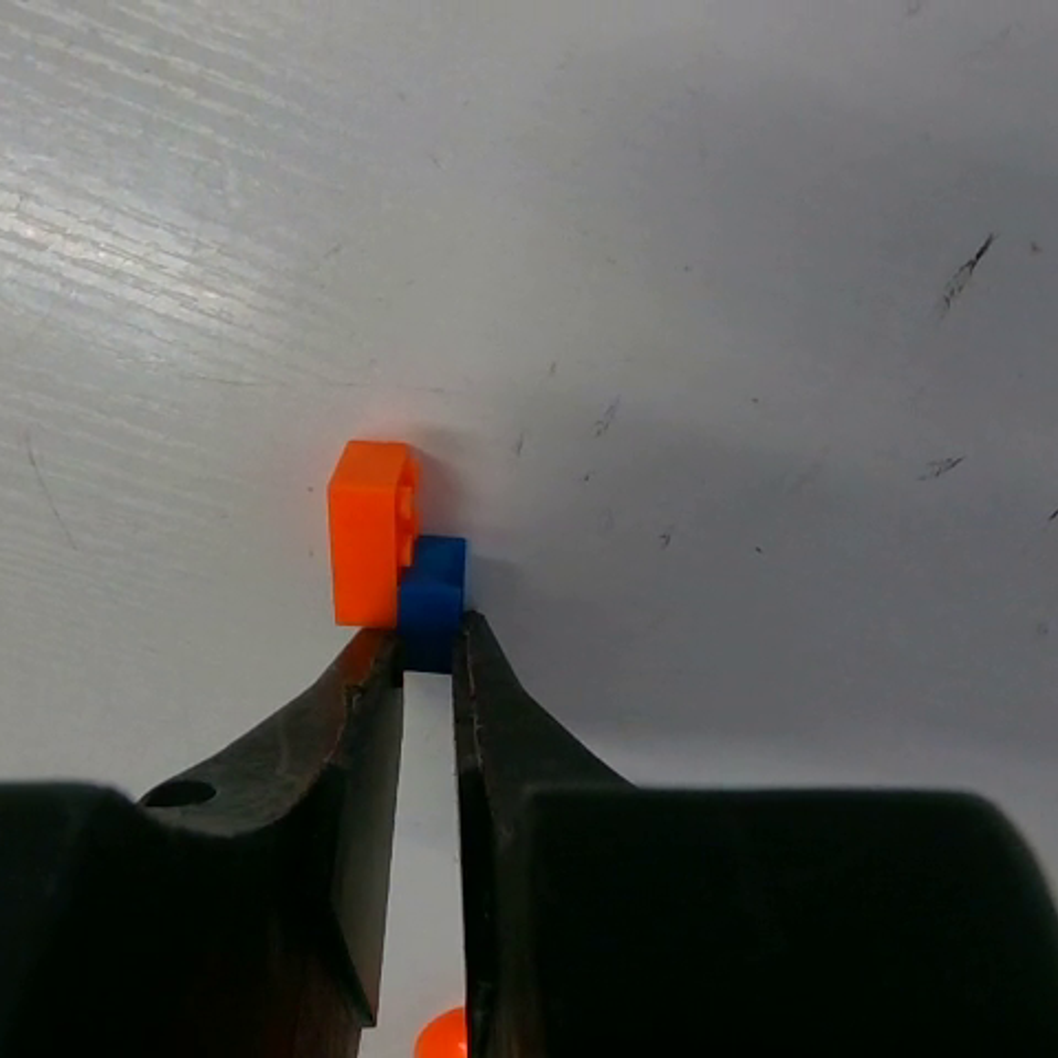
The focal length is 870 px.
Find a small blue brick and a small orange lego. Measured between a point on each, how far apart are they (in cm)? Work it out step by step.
Small blue brick: pixel (433, 585), depth ≈ 13.0 cm
Small orange lego: pixel (375, 519), depth ≈ 12.4 cm
Gap across the image ≈ 1.3 cm
Depth gap = 13.0 − 12.4 = 0.6 cm
Total distance = √(gap across the image² + depth gap²) = √(1.3² + 0.6²) = 1.4 cm
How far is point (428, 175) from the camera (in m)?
0.114
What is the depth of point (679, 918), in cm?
3.0
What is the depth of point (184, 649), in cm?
15.6
